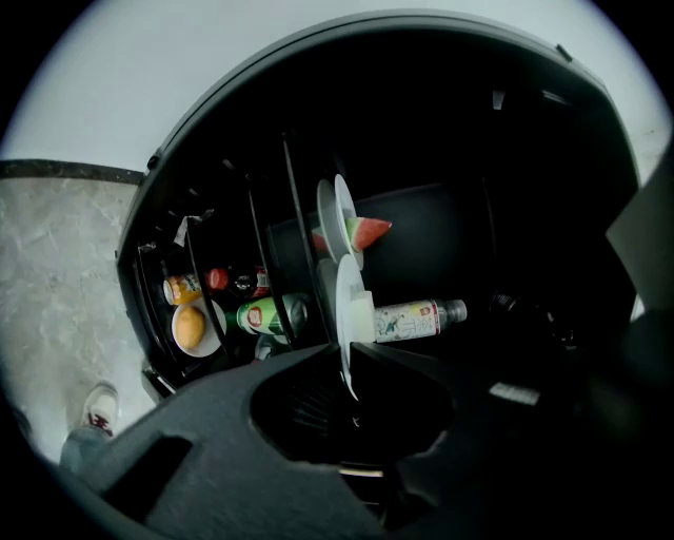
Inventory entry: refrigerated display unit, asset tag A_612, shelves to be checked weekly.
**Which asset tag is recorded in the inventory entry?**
The recorded asset tag is A_612.

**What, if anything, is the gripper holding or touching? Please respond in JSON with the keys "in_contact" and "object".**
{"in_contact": true, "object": "white plate"}

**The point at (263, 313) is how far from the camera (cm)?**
23.5cm

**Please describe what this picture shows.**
A wrist-mounted or hand-held gripper camera looks into a dark, shelved compartment containing bottles, white plates and pieces of food, with a grey floor and a person's shoe visible at the left.

